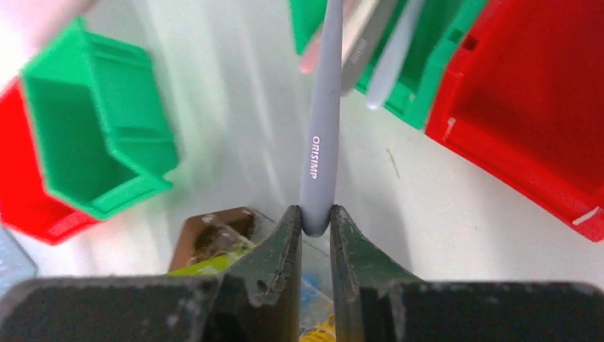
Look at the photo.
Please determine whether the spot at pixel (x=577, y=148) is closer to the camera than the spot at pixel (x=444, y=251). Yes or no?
yes
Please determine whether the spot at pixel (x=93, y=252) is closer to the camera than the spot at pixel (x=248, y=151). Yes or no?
no
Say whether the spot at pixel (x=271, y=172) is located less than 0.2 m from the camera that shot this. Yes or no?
no
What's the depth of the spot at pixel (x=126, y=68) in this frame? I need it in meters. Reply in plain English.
The range from the camera to the spot at pixel (x=126, y=68) is 0.380 m.
